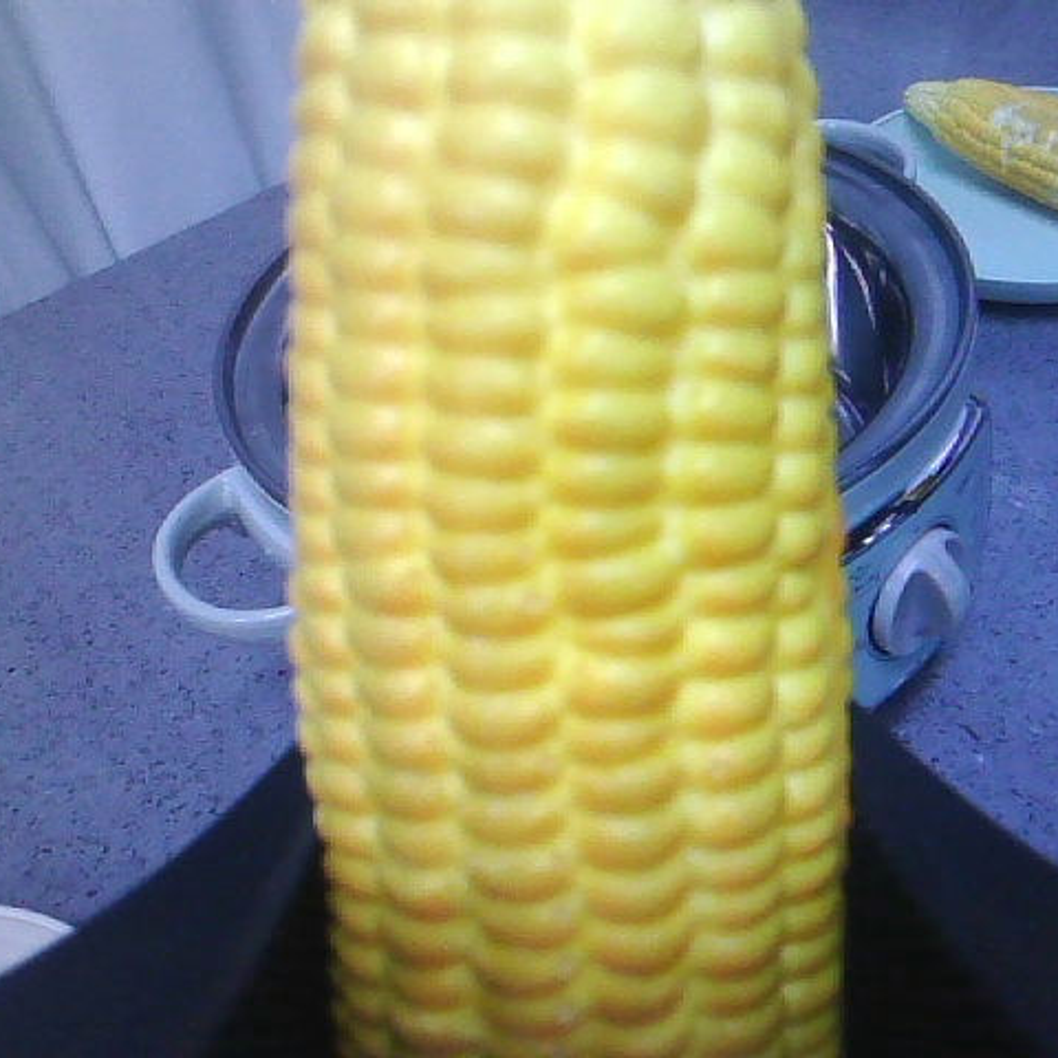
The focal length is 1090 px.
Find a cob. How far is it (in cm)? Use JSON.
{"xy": [565, 508], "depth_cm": 7.6}
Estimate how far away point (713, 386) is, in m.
0.077
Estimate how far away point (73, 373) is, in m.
0.595
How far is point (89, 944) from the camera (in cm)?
7.1
